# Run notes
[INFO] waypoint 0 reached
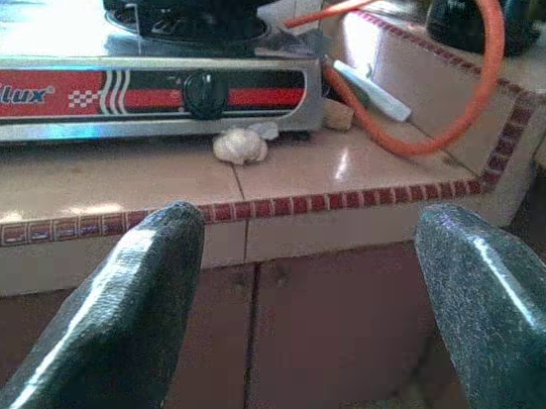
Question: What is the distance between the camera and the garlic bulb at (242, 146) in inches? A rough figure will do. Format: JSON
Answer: {"result_in": 16}

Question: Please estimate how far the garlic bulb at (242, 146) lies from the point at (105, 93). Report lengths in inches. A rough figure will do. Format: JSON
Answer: {"result_in": 6}

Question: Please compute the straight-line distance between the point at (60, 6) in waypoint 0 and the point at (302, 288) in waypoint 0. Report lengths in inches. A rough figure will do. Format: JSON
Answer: {"result_in": 20}

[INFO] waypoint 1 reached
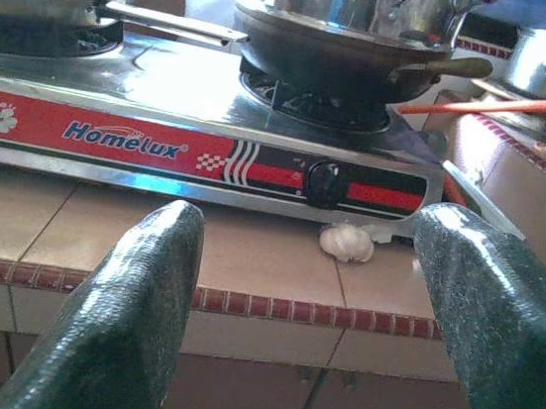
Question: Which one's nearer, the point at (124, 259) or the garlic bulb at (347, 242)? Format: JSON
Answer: {"result": "point at (124, 259)"}

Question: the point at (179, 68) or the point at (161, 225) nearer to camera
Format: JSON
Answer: {"result": "point at (161, 225)"}

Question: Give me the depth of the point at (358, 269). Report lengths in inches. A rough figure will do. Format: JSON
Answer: {"result_in": 16}

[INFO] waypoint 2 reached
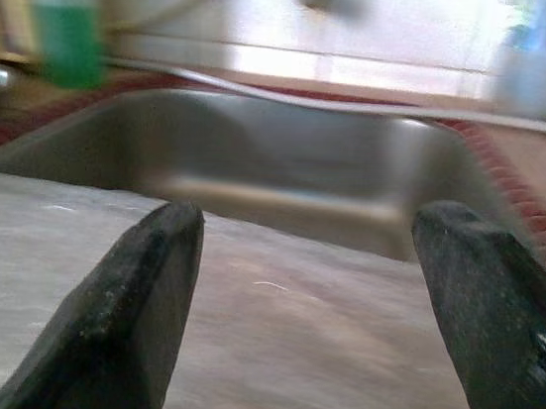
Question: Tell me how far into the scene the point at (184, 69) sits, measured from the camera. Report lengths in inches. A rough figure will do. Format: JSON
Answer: {"result_in": 20}

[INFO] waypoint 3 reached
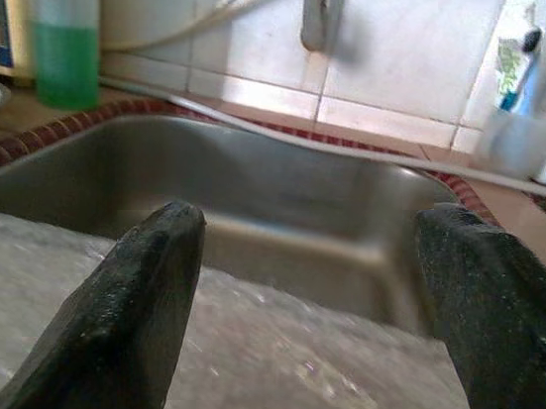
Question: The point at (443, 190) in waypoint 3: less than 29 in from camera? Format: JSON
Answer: {"result": true}

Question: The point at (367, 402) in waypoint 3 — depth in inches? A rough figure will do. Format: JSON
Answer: {"result_in": 5}

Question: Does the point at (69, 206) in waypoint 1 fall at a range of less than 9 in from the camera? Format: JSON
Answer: {"result": false}

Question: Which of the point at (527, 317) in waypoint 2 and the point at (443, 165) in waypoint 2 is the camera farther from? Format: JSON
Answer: {"result": "point at (443, 165) in waypoint 2"}

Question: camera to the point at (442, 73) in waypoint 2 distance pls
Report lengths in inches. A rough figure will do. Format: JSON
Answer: {"result_in": 21}

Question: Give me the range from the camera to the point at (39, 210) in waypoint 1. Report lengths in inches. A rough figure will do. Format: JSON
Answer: {"result_in": 15}

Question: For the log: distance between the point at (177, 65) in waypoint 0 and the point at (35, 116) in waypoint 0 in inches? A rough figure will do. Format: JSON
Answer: {"result_in": 6}

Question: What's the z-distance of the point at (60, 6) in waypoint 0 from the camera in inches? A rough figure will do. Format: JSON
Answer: {"result_in": 22}

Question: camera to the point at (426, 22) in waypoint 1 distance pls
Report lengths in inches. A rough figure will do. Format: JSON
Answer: {"result_in": 16}

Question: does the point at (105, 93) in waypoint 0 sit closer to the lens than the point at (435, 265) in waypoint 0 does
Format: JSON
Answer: {"result": false}

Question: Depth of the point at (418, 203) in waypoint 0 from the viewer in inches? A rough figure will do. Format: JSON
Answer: {"result_in": 17}

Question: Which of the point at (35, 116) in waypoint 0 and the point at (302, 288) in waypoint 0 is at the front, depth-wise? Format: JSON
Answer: {"result": "point at (35, 116) in waypoint 0"}

